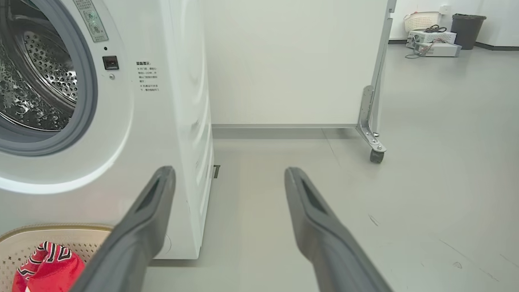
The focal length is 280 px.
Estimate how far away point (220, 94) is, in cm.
99.0
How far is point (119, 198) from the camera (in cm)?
49.3
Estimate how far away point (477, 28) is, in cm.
246.4
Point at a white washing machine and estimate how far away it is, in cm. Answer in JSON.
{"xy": [37, 36], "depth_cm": 62.2}
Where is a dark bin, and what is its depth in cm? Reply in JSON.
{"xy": [467, 22], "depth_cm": 245.6}
